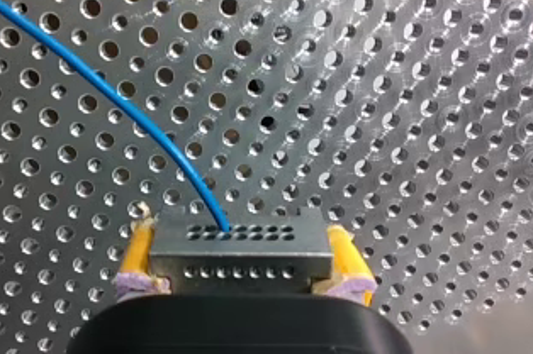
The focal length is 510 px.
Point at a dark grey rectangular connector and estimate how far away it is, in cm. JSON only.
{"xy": [269, 256], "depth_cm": 11.3}
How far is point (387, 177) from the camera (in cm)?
27.7
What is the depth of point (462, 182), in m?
0.282
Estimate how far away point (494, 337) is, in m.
0.315
